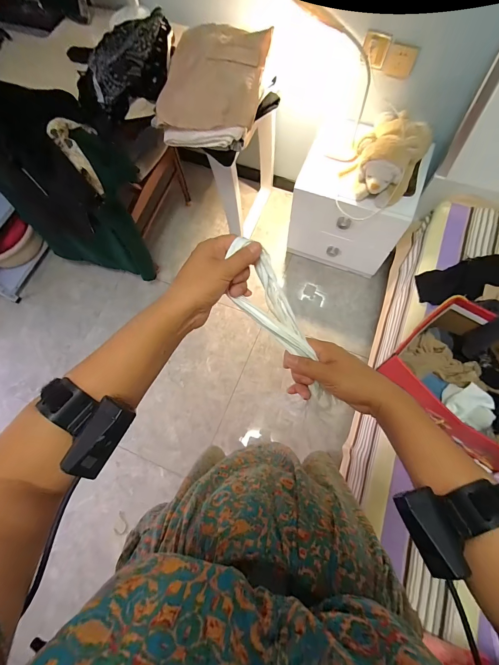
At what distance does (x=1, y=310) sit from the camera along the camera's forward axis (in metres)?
1.590

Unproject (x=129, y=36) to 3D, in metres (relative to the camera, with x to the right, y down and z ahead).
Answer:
(-0.369, -0.910, 0.921)

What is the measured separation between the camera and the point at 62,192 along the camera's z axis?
105.6 cm

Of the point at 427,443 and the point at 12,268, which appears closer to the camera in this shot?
the point at 427,443

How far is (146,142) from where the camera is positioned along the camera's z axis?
105.4 cm

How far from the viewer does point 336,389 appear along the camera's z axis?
35.2cm

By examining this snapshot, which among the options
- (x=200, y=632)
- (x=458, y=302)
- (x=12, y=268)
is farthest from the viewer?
(x=12, y=268)

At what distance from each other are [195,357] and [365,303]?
87.8 cm

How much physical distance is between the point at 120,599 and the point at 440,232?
1293 millimetres

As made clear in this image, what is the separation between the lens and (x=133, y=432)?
137.5 cm

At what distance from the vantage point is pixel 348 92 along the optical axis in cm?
135.1

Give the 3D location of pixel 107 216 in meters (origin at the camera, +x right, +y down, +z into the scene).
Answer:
(-0.497, -0.407, 1.050)

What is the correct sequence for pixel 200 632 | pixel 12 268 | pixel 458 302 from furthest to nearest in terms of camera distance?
pixel 12 268, pixel 458 302, pixel 200 632

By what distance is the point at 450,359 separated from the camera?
810 millimetres

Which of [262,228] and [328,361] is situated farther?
[262,228]

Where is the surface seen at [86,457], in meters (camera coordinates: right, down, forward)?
(-0.142, 0.109, 0.261)

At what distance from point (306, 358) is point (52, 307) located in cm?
171.3

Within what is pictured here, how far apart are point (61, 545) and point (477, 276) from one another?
1867 mm

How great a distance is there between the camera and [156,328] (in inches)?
12.21

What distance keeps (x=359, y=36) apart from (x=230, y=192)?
0.635m

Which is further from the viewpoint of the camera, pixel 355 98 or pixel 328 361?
pixel 355 98

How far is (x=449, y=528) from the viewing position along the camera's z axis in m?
0.266

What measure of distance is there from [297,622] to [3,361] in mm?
1897
